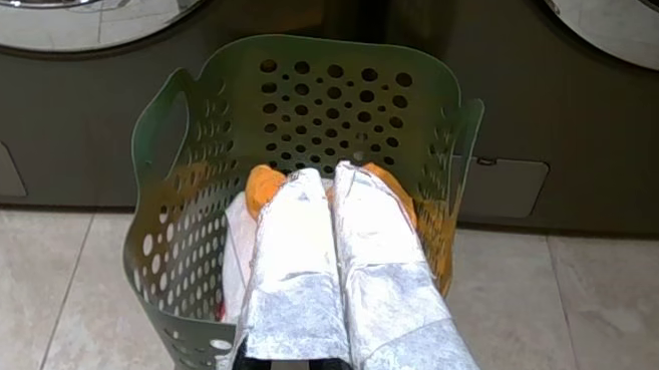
How far away does pixel (x=29, y=59) sit from the point where this was shot? Use metres. Just the number.
0.739
In this picture, how far from the camera is pixel (x=488, y=278)? Use metres. Just the number.
0.902
From this vantage point, how far off is pixel (x=569, y=191)? Use metres. Just the number.
0.886
I'd like the distance from the camera to pixel (x=108, y=90). Use metres. Just the number.
0.778
What is the distance between the camera and pixel (x=482, y=343)? Use metres. Just the number.
0.836
